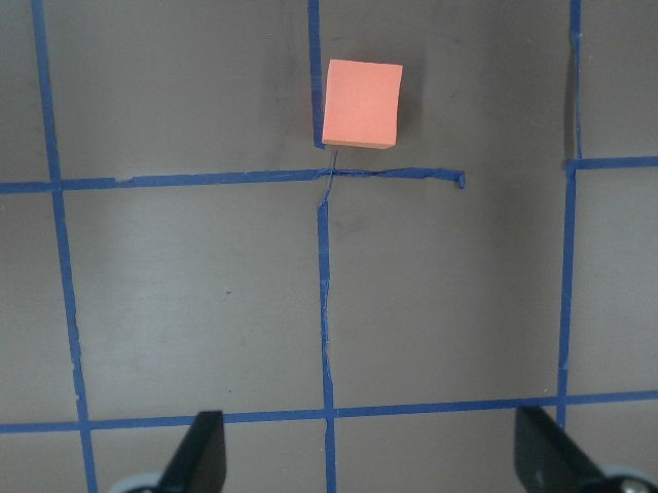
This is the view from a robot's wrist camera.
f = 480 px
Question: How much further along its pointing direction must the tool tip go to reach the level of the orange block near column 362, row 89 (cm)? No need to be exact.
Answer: 24 centimeters

